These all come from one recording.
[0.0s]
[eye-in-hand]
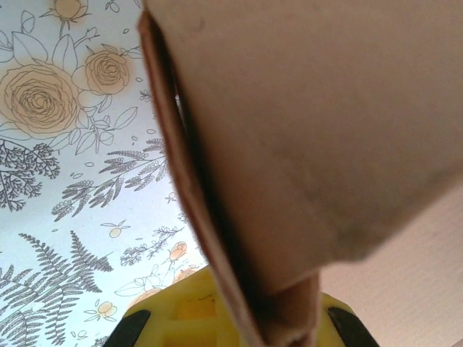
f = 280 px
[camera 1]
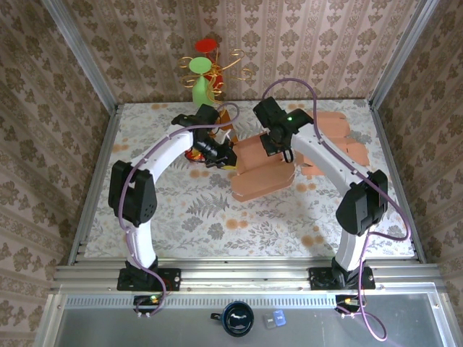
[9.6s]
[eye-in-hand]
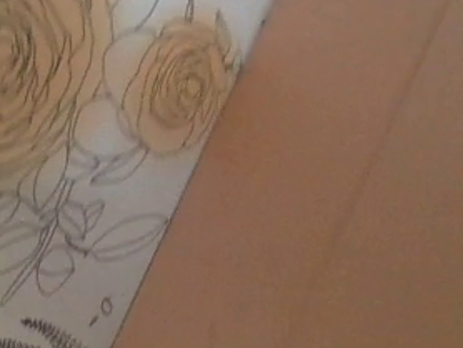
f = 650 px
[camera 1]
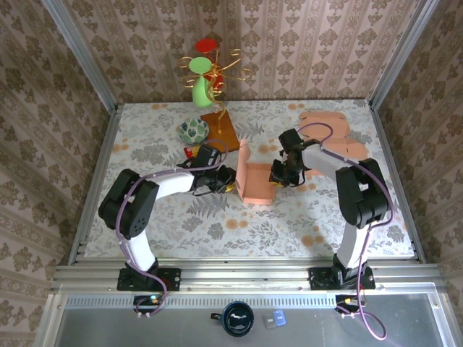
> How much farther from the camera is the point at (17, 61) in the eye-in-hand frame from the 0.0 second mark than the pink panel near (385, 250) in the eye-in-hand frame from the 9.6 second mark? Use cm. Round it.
4 cm
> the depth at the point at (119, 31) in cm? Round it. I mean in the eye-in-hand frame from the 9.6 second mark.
about 11 cm
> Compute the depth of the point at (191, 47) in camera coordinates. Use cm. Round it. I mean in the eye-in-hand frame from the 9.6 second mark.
about 13 cm
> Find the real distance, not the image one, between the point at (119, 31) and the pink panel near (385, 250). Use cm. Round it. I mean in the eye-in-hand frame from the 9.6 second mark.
about 6 cm
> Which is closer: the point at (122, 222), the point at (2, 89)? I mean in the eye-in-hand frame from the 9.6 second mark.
the point at (2, 89)
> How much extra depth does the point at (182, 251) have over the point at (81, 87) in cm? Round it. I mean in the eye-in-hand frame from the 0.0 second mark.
about 9 cm
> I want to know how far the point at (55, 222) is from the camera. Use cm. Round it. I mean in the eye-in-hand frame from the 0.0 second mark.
about 18 cm
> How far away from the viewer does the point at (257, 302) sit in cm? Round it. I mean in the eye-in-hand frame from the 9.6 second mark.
about 12 cm
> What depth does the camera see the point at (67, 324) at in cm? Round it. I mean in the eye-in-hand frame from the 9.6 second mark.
about 12 cm
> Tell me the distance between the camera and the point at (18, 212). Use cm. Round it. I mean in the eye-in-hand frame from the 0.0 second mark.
about 17 cm
